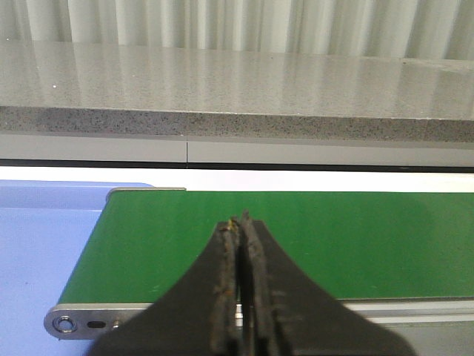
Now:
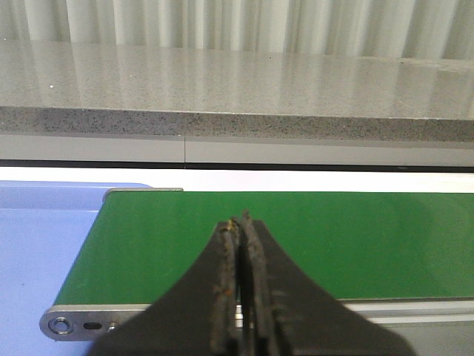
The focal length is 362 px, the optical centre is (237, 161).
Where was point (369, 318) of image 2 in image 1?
[370, 318]
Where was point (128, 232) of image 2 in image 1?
[131, 231]
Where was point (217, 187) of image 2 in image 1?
[219, 187]
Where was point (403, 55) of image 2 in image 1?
[405, 56]
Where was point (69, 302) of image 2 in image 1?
[73, 301]
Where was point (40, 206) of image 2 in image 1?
[43, 205]
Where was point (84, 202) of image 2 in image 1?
[86, 201]
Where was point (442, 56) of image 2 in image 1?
[444, 57]
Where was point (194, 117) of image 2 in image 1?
[196, 117]
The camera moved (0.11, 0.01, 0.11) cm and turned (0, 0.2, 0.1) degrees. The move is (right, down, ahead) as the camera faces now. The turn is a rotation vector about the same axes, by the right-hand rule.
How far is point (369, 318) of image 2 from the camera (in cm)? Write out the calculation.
Match in image 1: (370, 318)
Lens distortion: small
Corrected for the turn = (370, 318) rotated by (0, -0.2, -0.1) degrees = (369, 318)
Disparity in x = 369 − 369 = 0 px, too small to triangulate
Depth ≈ 26.3 cm
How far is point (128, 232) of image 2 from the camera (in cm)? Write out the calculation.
Match in image 1: (131, 231)
Lens distortion: small
Corrected for the turn = (131, 231) rotated by (0, -0.2, -0.1) degrees = (130, 231)
Disparity in x = 130 − 128 = 2 px, too small to triangulate
Depth ≈ 31.2 cm
